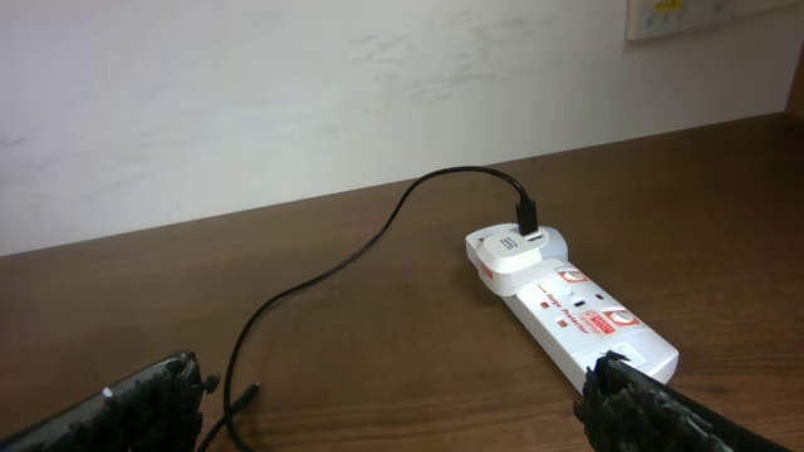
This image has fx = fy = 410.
How far across, left or right, is the white adapter from the jaws? Tell me briefly. -> That's 128 mm to the right.
how far ahead of the gripper tips is the white adapter along its axis
Tell me briefly. -> About 160 mm.
